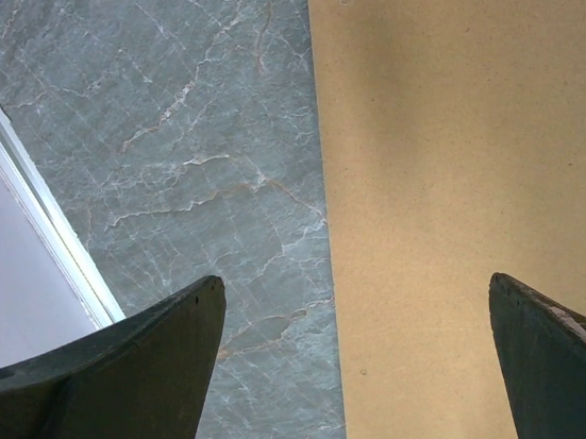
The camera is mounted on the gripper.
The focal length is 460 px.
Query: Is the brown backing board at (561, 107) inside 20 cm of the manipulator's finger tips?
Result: yes
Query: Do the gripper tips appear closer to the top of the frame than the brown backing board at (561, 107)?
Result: no
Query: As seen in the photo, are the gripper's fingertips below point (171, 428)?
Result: no
